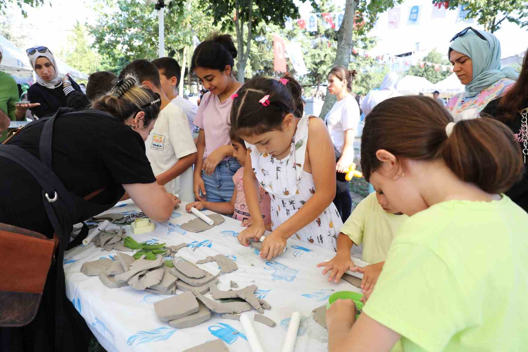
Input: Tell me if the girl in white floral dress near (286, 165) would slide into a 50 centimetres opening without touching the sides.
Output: Yes.
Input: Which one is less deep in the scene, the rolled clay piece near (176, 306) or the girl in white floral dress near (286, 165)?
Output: I'd say the rolled clay piece.
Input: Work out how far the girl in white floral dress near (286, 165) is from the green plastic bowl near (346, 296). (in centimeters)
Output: That's roughly 66.5 centimetres.
